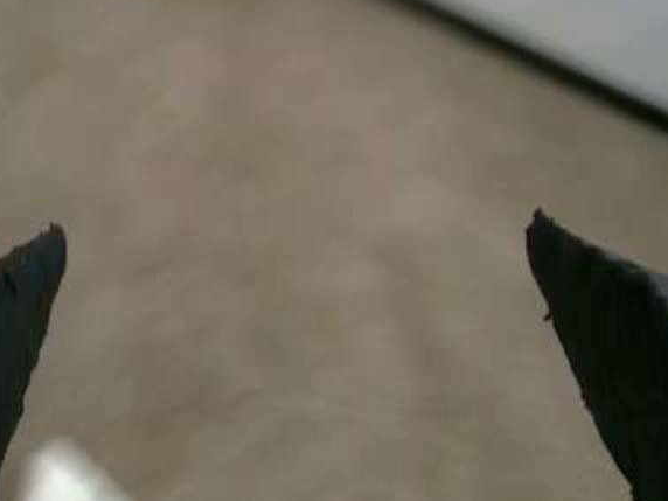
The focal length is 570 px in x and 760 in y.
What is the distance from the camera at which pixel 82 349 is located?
515mm

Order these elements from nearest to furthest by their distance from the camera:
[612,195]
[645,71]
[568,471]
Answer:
1. [568,471]
2. [612,195]
3. [645,71]

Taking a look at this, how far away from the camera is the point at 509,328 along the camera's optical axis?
0.80 meters

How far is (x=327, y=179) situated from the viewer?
2.808 feet

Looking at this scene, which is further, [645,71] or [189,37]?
[645,71]

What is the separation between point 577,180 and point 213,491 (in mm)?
941

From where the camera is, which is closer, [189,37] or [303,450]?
[303,450]

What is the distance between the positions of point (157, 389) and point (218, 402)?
0.06m

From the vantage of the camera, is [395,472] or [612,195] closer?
[395,472]

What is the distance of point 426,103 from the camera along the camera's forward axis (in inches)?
45.81

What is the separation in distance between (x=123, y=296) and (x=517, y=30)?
122.4cm

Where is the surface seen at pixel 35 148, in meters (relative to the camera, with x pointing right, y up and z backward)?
(-0.364, 0.093, -0.652)

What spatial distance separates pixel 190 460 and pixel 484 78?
107.9 centimetres

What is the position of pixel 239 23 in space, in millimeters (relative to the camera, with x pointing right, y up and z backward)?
(-183, 326, -1078)

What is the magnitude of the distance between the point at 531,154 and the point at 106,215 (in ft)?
2.83

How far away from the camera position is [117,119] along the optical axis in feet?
2.45

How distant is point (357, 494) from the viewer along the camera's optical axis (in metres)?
0.55

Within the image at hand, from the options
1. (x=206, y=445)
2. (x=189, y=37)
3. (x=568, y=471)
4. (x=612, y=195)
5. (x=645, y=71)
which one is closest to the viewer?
(x=206, y=445)

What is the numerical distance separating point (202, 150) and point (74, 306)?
29.2 centimetres

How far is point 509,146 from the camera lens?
3.868ft

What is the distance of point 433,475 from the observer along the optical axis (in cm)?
59.7

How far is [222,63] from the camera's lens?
95.4cm

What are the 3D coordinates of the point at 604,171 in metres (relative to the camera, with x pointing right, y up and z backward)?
(0.553, 0.124, -1.275)
